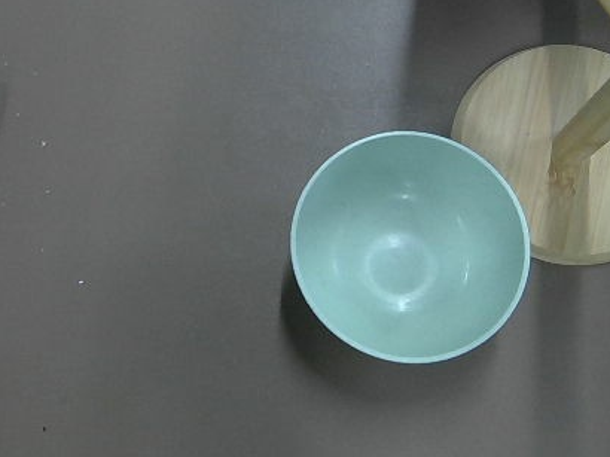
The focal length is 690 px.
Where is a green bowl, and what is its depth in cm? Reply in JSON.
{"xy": [411, 234], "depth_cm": 43.6}
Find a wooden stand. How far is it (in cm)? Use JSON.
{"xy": [576, 125], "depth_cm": 40.4}
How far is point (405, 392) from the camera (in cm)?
42.2
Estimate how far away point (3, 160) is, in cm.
47.4
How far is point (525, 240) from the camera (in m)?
0.386
